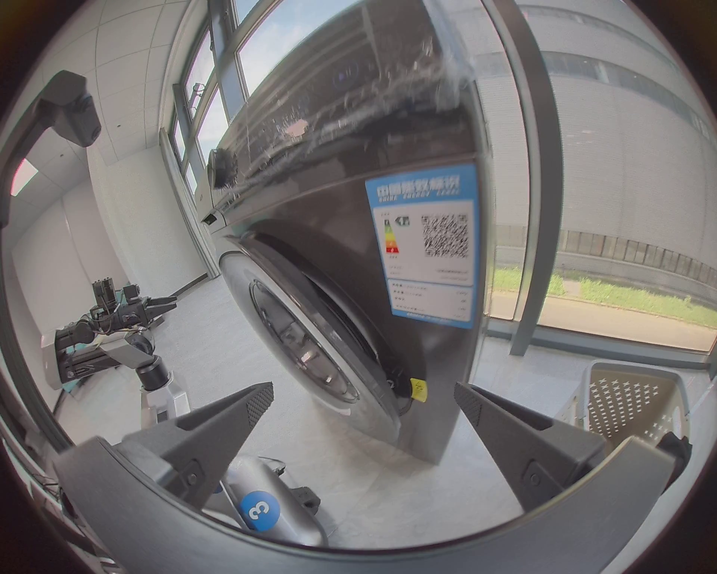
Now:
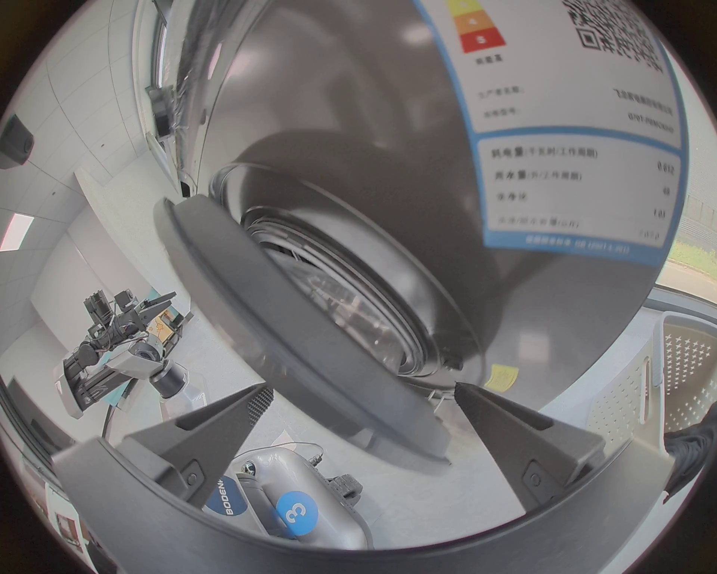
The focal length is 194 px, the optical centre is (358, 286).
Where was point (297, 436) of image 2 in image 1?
[259, 451]
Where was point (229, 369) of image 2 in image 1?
[195, 380]
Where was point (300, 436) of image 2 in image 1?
[262, 451]
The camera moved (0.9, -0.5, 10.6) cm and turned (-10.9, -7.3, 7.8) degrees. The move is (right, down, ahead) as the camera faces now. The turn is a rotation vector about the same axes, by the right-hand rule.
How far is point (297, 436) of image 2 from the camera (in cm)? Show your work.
In image 1: (259, 451)
Lens distortion: too large to triangulate
Depth by eye ≈ 59.2 cm
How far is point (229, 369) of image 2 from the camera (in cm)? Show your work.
In image 1: (195, 380)
Lens distortion: too large to triangulate
Depth by eye ≈ 105.1 cm
